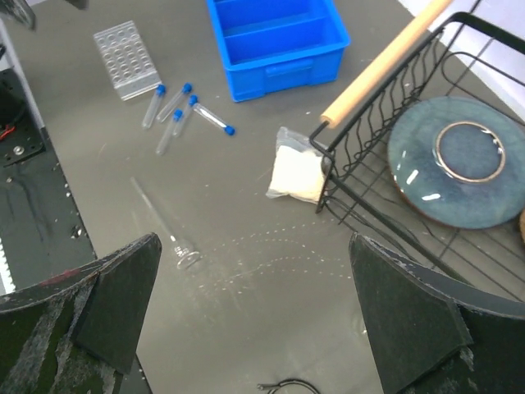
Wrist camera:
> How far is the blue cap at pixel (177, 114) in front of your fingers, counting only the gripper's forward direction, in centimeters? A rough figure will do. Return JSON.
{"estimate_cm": 38}
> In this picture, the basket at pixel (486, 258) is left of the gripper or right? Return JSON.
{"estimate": "right"}
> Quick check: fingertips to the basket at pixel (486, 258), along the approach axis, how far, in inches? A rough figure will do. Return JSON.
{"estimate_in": 6}
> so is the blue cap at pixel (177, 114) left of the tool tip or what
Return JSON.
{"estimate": true}
